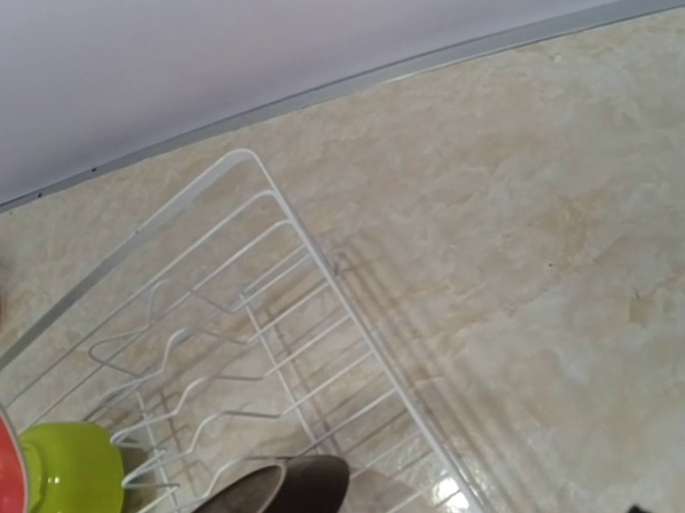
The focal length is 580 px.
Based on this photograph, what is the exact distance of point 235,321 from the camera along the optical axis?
44.6 centimetres

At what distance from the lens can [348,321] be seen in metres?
0.40

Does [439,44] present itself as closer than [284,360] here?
No

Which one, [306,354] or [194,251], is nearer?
[306,354]

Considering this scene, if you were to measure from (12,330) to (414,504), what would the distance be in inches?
18.91

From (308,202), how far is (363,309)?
113 millimetres

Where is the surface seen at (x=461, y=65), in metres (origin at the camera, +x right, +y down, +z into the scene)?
(0.098, -0.157, 0.463)

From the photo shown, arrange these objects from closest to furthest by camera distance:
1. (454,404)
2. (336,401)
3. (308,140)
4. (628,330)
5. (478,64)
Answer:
(628,330), (454,404), (336,401), (478,64), (308,140)

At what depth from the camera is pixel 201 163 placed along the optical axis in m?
0.56

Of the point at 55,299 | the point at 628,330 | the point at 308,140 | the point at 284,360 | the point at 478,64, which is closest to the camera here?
the point at 628,330

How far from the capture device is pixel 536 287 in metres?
0.35

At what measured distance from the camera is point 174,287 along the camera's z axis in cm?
49.3

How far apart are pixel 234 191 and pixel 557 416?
0.33 meters

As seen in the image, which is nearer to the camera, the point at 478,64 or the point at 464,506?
the point at 464,506

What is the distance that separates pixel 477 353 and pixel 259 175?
0.26m

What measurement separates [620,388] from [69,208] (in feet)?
1.93

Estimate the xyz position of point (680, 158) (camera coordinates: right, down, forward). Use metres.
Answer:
(0.219, -0.063, 0.343)

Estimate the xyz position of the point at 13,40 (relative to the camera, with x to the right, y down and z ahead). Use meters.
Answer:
(-0.317, -0.207, 0.498)

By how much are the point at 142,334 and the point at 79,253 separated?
160mm

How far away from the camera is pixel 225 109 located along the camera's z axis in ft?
1.93

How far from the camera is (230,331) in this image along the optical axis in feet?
1.46

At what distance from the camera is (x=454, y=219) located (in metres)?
0.40

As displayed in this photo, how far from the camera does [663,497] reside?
0.873ft
